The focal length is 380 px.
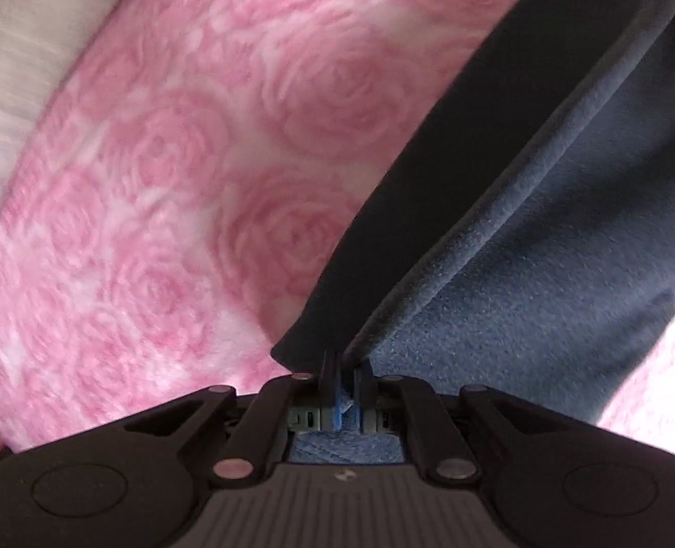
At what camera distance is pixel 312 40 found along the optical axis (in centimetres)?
25.8

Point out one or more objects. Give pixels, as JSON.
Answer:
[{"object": "dark garment", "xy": [582, 187]}]

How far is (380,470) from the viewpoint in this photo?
6.1cm

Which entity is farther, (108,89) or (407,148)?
(108,89)

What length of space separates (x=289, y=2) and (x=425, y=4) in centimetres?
11.5

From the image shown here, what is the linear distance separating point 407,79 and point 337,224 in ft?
0.383

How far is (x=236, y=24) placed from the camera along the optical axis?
27.2 cm

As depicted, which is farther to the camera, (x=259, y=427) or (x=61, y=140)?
(x=61, y=140)

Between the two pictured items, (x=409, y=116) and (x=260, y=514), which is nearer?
(x=260, y=514)

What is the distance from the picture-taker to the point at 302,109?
258 mm

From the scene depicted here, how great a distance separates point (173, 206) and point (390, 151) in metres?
0.171

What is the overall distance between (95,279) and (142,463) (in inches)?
11.96

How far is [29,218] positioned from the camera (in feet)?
1.058

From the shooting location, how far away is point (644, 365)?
18.8cm

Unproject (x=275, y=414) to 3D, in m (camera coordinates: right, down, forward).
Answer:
(-0.014, 0.031, 0.080)

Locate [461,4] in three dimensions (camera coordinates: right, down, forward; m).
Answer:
(0.095, -0.214, 0.232)

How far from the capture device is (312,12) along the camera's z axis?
0.258 metres

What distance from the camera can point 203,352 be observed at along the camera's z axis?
27.1cm
